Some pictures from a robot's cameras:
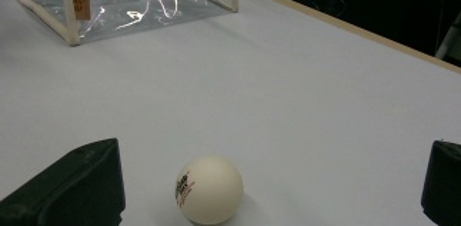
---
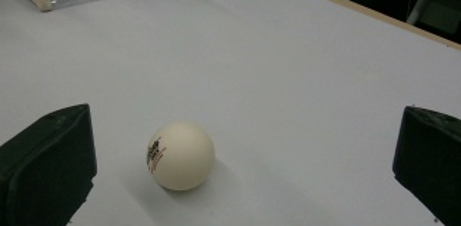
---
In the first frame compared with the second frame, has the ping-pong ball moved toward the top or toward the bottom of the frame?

Toward the bottom

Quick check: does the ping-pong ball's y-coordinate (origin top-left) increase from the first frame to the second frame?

No

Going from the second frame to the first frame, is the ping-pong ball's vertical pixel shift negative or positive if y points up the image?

Negative

